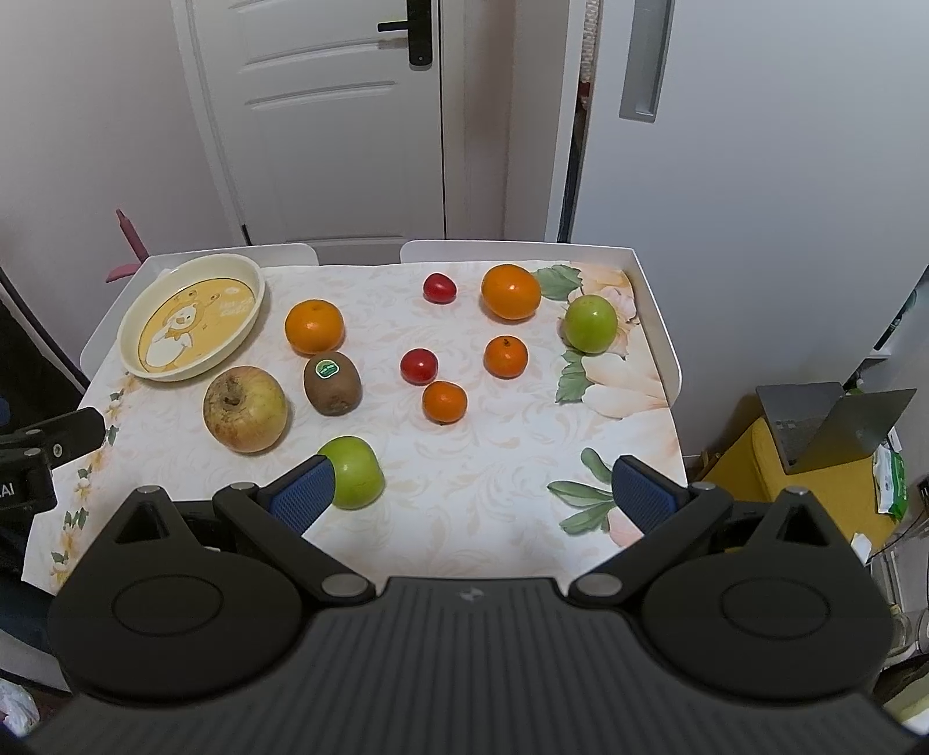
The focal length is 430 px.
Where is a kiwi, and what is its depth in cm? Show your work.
Position in the image: (330, 376)
Endpoints: (324, 352), (340, 415)
Apparent size = sqrt((340 - 324)^2 + (415 - 352)^2) = 65 px
Actual size ≈ 5.6 cm
Distance from the camera = focal length * actual size / apparent size = 430 * 5.6 / 65 = 37.0 cm
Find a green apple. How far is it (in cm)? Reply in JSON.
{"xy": [359, 478], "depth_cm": 28.6}
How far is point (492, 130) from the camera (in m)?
1.154
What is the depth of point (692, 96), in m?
0.383
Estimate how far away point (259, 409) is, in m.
0.304
